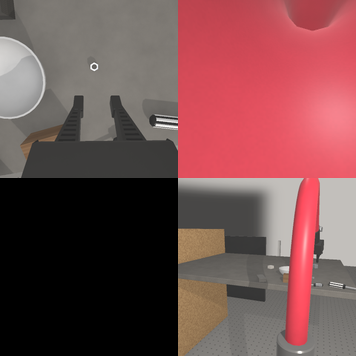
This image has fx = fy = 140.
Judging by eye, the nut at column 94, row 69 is twenty-five centimetres from the camera.
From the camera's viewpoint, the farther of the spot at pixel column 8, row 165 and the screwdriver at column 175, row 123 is the spot at pixel column 8, row 165.
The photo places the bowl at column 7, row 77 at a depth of twenty-six centimetres.
